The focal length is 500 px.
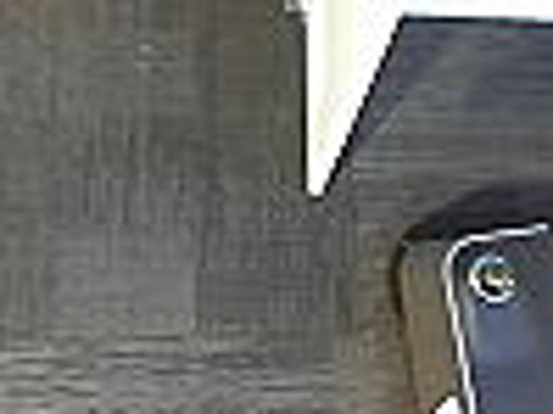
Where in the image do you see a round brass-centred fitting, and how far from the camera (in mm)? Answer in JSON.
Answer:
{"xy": [494, 271], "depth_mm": 560}

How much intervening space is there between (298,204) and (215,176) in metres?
0.15

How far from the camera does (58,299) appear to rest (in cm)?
80.2

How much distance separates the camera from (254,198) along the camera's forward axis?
0.86 meters

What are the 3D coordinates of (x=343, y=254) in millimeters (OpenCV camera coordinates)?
(115, 81, 841)

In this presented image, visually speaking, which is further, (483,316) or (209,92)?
(209,92)

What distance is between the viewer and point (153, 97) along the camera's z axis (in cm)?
90.5

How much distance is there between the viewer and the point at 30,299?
2.625 feet

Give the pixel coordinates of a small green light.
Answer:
(455, 411)

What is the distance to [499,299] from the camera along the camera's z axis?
554 millimetres

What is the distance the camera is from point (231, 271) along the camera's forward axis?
826 mm

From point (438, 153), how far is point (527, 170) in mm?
176

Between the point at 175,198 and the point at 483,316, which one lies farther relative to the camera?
the point at 175,198

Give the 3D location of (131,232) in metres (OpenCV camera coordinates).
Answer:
(-0.232, 0.042, 0.836)

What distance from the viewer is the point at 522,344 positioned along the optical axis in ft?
1.77

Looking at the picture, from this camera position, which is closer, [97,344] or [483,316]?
[483,316]

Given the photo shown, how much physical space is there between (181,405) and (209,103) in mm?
504

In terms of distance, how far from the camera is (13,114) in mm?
885

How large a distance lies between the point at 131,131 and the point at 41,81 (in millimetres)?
174
